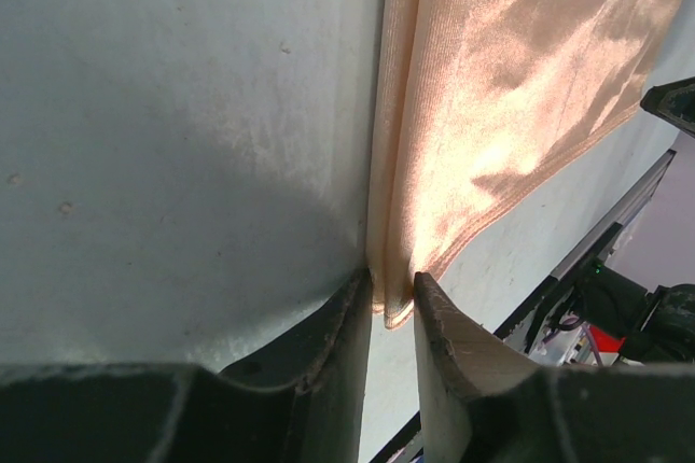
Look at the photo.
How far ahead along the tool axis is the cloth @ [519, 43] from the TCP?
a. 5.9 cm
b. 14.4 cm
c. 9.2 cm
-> a. 5.9 cm
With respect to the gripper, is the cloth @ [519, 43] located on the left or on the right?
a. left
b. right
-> b. right
